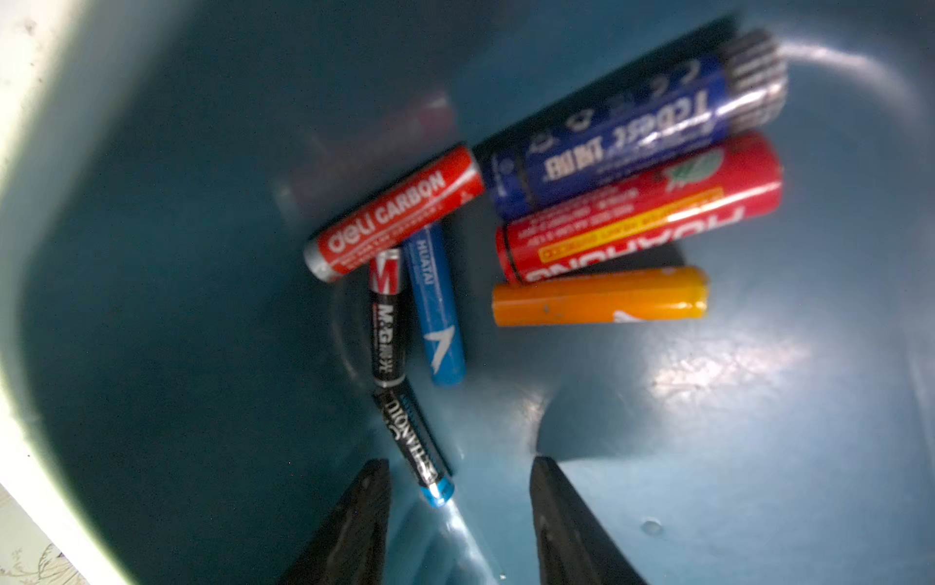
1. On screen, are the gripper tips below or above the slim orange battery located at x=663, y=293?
below
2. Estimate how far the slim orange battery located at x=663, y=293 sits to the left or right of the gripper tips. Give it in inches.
1.6 to the right
